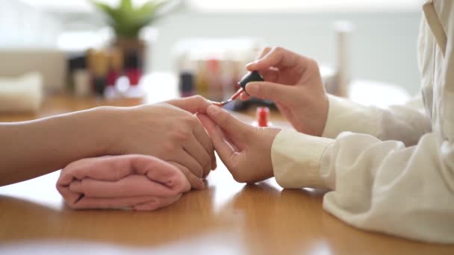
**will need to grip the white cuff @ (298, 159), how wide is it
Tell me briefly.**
The span of the white cuff @ (298, 159) from edge to edge is 0.071 meters.

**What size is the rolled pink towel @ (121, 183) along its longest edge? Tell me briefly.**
The length of the rolled pink towel @ (121, 183) is about 0.153 meters.

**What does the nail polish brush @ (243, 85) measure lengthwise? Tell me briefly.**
The longest side of the nail polish brush @ (243, 85) is approximately 0.071 meters.

